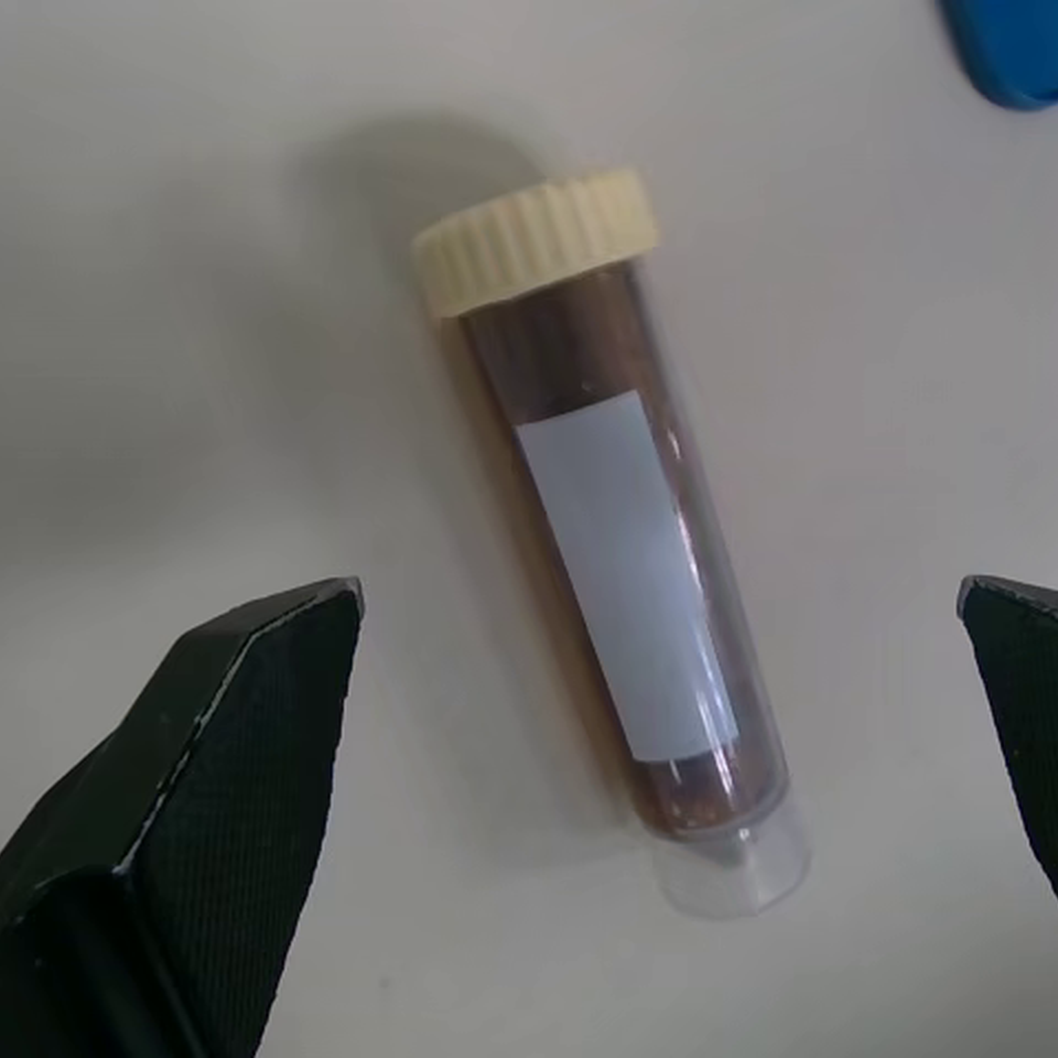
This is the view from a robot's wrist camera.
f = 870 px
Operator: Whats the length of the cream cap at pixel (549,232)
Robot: 3.6 centimetres
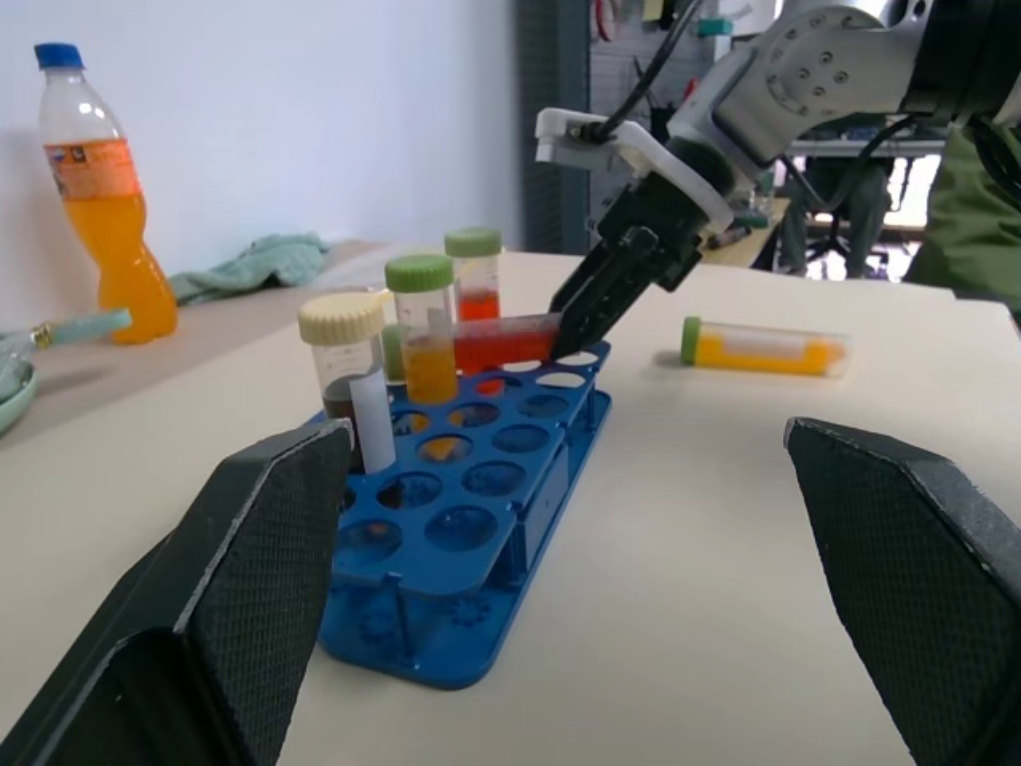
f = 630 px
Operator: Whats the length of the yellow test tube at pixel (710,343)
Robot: 11.7 centimetres
